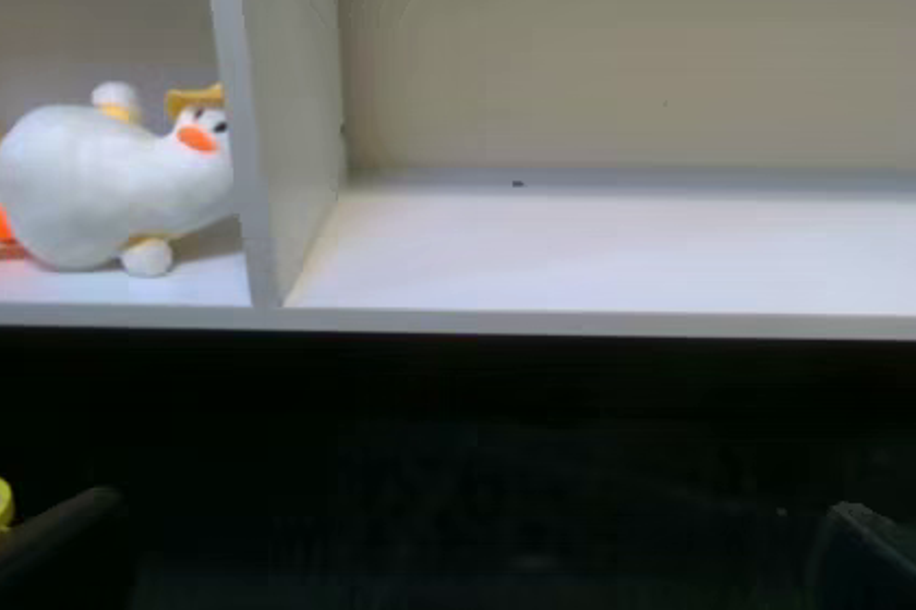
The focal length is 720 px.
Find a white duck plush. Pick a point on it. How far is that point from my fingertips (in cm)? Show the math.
Where the fingertips would meet: at (475, 507), depth: about 9.9 cm
White duck plush: at (107, 186), depth: about 30.0 cm
Ahead = object depth - fingertip depth = 30.0 - 9.9 = 20.1 cm
Right of the fingertips: about -15.4 cm
Down from the fingertips: about -7.3 cm
Straight-line distance = sqrt(ahead^2 + right^2 + down^2) = sqrt(20.1^2 + (-15.4)^2 + (-7.3)^2) = 26.4 cm
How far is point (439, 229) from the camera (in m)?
0.389
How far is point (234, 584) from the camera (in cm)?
28.3
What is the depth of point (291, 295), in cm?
32.0
